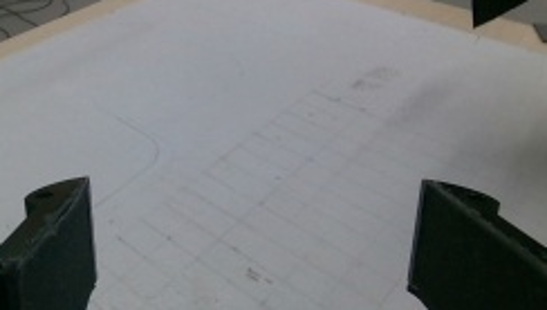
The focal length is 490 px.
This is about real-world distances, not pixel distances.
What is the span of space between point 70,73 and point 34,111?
0.07m

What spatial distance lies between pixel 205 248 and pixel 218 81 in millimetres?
195

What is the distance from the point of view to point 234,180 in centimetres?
33.3

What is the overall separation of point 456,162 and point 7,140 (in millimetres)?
332

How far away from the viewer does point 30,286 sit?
0.07 meters

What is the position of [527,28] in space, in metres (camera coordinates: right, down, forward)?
(0.283, -0.141, 0.599)

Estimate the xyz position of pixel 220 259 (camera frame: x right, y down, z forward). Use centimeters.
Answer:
(-3.1, 6.0, 27.7)

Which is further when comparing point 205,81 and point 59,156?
point 205,81

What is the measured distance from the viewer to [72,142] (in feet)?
1.15

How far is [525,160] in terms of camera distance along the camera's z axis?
373 millimetres

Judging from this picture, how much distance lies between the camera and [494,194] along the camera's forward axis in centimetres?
34.4

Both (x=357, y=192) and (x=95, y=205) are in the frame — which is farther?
(x=357, y=192)

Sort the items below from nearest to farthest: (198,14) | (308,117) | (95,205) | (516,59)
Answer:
(95,205) → (308,117) → (516,59) → (198,14)

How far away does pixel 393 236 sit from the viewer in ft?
1.00

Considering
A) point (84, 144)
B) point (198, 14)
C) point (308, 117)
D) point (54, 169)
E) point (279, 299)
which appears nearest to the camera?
point (279, 299)

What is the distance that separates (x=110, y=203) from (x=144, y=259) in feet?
0.18

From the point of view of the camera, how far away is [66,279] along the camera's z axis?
79 mm

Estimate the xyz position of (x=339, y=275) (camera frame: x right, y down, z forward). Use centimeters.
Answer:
(3.6, 6.8, 27.8)

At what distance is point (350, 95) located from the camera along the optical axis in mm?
432

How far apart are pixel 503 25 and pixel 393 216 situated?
1.227 ft

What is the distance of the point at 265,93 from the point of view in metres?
0.43

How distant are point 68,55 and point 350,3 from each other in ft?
1.06
